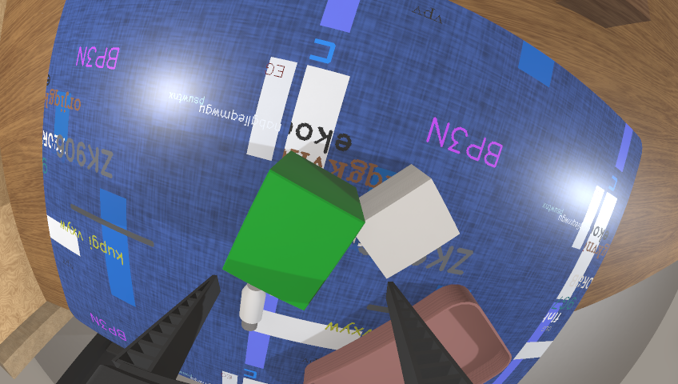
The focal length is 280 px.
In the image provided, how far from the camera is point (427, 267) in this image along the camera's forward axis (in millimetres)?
201

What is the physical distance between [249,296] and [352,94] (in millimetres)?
157

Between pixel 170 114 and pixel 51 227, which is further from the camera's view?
pixel 51 227

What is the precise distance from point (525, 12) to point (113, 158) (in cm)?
34.5

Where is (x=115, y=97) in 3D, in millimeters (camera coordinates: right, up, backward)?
(-175, 74, -159)

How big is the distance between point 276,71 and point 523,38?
0.181 metres

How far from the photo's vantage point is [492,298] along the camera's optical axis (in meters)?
0.213

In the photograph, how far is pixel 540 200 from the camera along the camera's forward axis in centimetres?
18.7

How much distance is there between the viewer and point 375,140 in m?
0.174

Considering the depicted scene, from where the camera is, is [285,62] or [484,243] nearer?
[285,62]

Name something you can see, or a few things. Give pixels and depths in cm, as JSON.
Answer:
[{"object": "block", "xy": [404, 221], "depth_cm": 14.5}, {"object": "plug", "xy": [251, 307], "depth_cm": 18.8}, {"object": "tray", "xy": [448, 327], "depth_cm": 21.7}]

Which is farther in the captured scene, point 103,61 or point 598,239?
point 598,239

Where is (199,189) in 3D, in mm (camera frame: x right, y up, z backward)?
(-100, 2, -181)

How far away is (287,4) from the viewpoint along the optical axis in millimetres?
147

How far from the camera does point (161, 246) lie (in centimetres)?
19.4

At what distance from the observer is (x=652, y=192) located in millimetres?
189

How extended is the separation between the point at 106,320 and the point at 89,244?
0.360 ft

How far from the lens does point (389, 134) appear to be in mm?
173
